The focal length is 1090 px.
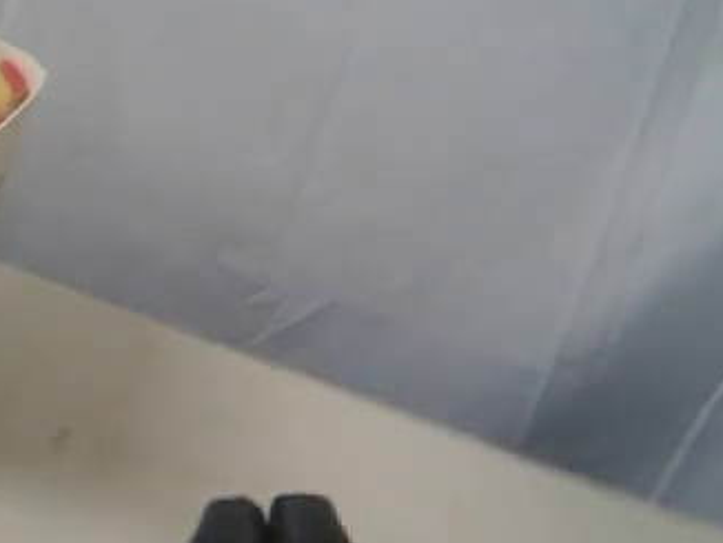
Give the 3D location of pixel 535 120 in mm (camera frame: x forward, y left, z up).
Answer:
(774, -120, 105)

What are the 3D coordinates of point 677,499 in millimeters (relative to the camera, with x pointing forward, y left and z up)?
(865, -241, -176)

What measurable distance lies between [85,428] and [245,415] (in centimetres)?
11.1

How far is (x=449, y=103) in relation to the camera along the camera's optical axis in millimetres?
770

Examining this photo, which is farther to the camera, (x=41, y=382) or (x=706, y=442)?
(x=706, y=442)

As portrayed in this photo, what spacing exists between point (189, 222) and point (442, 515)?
1.023 ft

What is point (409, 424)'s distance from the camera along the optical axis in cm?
70.4

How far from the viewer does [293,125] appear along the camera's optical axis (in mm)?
778

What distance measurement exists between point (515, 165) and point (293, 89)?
0.542 ft

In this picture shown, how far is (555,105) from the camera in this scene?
30.34 inches

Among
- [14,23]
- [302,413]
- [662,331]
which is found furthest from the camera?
[662,331]

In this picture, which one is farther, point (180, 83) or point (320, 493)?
point (180, 83)

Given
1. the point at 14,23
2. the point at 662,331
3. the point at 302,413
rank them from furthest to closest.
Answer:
the point at 662,331, the point at 14,23, the point at 302,413

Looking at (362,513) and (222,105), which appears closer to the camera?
(362,513)

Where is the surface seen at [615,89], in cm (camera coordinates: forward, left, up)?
(76.7, -17.2, 12.4)

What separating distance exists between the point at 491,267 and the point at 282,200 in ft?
0.52

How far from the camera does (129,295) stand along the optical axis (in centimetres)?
82.5

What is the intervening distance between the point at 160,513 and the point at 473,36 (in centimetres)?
40.8

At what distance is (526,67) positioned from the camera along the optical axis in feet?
2.50

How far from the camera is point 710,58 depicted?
0.76 m

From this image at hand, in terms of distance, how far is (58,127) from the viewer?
78.9 centimetres

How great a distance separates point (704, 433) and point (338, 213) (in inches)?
12.66

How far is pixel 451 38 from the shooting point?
75.6 cm
